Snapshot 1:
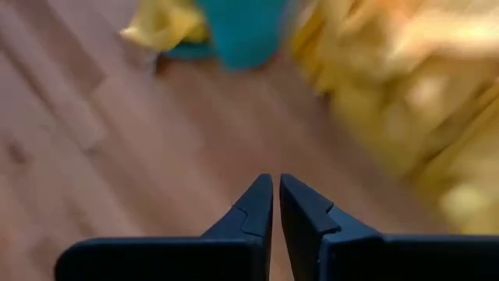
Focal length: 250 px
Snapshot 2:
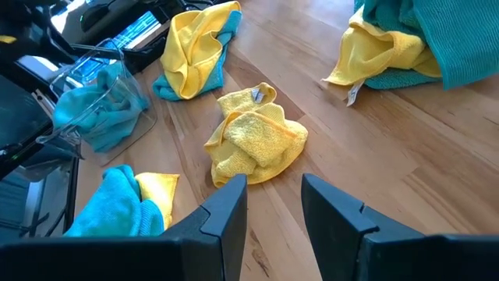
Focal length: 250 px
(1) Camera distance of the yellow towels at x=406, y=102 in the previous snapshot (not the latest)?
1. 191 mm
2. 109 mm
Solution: 1
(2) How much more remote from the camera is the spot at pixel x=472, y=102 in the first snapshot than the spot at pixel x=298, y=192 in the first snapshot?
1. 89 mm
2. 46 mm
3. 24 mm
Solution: 1
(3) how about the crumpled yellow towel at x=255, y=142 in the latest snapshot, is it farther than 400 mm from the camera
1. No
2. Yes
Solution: 1
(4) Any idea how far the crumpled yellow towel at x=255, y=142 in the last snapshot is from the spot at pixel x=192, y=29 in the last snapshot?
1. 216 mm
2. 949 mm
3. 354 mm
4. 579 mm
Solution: 3
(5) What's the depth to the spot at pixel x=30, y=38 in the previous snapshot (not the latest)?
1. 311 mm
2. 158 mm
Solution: 1
